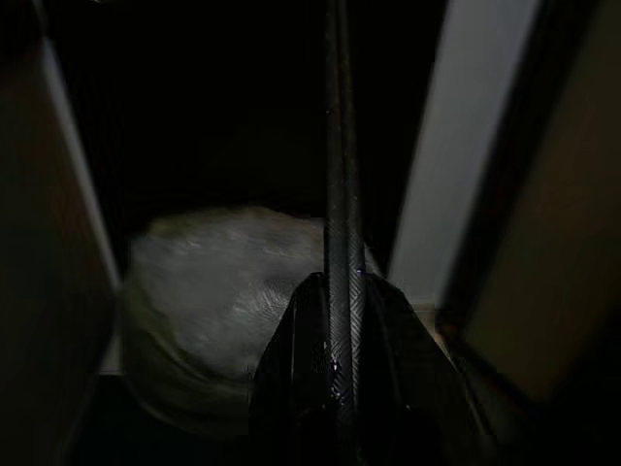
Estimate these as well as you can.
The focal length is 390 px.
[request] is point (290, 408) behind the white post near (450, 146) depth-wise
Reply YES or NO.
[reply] NO.
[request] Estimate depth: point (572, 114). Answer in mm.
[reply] About 778 mm from the camera.
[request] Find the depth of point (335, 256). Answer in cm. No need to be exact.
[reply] Close to 9 cm.
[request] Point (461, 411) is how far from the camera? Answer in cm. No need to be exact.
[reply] Looks like 6 cm.
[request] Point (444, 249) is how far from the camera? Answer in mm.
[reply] Maybe 999 mm.
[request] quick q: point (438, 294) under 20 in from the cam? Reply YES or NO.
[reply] NO.
